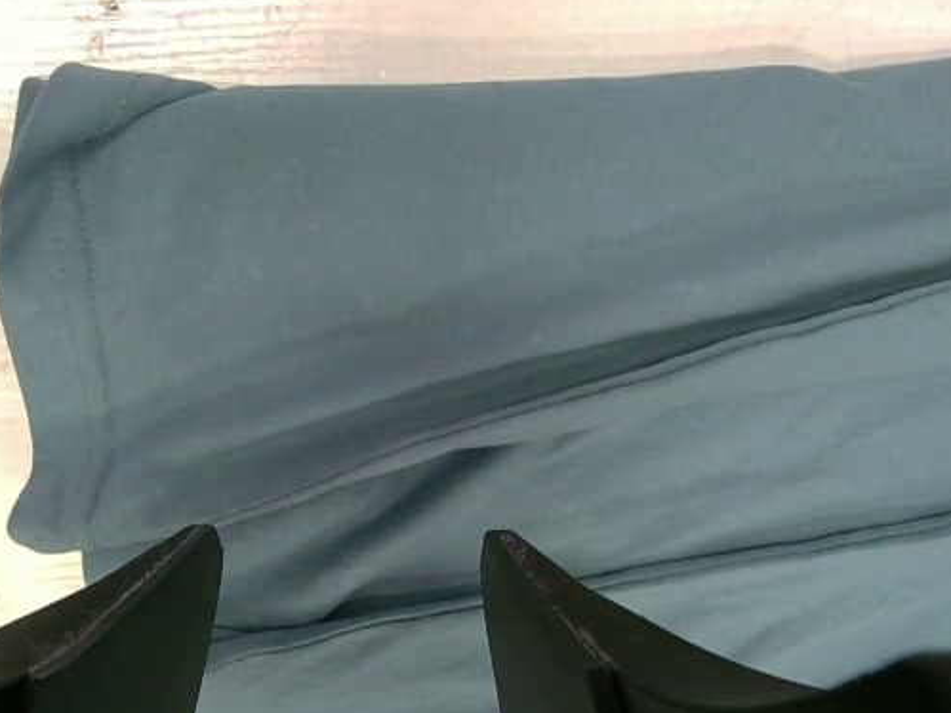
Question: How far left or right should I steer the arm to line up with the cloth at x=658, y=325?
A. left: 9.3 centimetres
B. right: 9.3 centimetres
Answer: B. right: 9.3 centimetres

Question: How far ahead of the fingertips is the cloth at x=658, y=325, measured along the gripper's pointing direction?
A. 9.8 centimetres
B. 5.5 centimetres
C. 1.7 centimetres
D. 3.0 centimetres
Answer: A. 9.8 centimetres

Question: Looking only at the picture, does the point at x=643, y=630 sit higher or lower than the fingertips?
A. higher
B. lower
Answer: B. lower

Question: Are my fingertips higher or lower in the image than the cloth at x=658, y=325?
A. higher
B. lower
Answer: B. lower

